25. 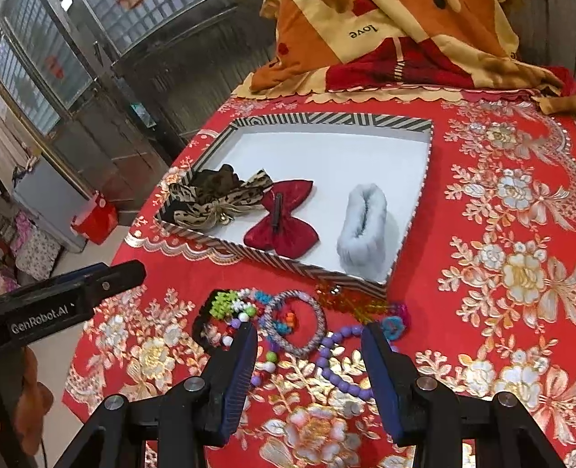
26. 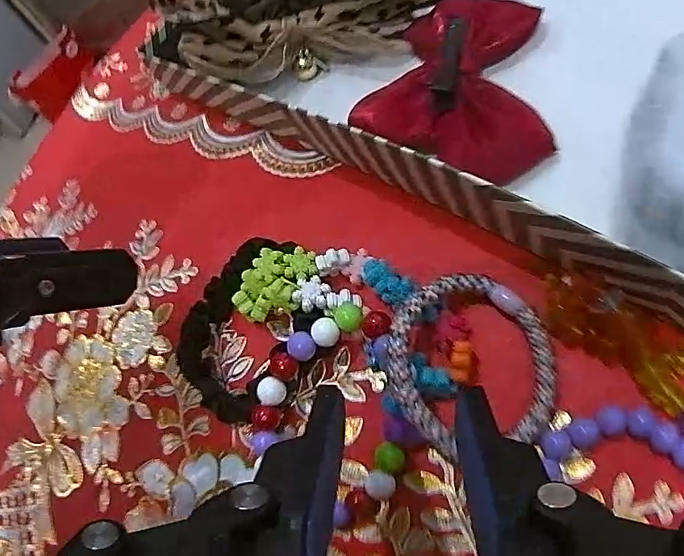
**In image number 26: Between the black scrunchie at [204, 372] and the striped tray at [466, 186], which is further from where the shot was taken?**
the black scrunchie

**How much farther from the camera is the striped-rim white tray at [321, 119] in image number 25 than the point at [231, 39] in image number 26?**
161 mm

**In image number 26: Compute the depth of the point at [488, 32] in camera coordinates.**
192 mm

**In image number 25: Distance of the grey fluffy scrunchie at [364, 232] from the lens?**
220 mm

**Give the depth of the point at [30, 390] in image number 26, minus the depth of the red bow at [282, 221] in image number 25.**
-66 mm

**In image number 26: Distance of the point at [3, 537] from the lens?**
203 mm

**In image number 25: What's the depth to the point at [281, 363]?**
227 mm

